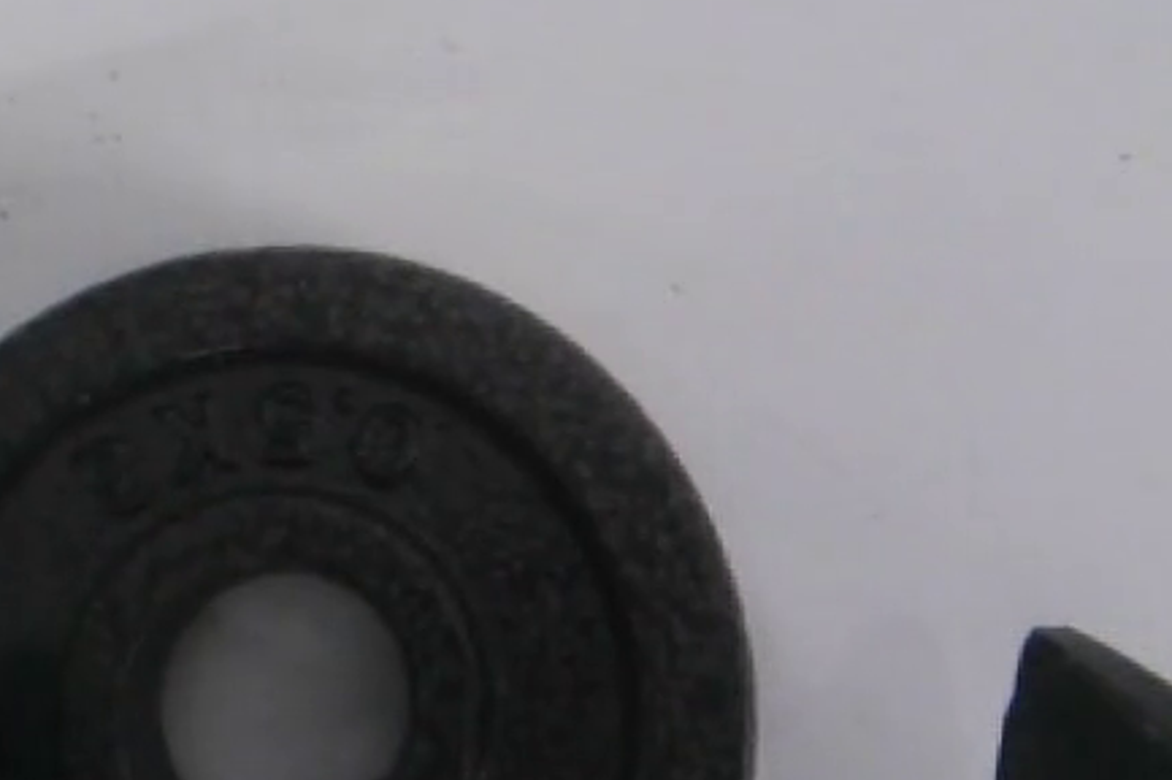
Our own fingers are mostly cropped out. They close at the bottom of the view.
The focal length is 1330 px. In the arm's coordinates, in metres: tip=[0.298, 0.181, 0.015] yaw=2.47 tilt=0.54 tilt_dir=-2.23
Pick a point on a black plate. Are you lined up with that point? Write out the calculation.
Black plate: pixel (518, 464)
Going straight down, the gripper lands at: (502, 750)
Gap right in the picture ≈ 0.001 m
Gap up in the picture ≈ 0.025 m
Picture right, in the arm's axes = (cos(yaw), sin(yaw)) = (cos(2.47), sin(2.47)) = (-0.783, 0.622)
Picture up, in the arm's axes = (-sin(yaw), cos(yaw)) = (-0.622, -0.783)
Move = gap right × picture right + gap up × picture up = 0.001 × (-0.783, 0.622) + 0.025 × (-0.622, -0.783) = (-0.016, -0.019) m
New position = tip + move = (0.298, 0.181) + (-0.016, -0.019) = (0.282, 0.162) m
Length of the move = √((-0.016)² + (-0.019)²) = 0.025 m
Lined up (within 0.02 m)? 0.025 ≥ 0.02, so no
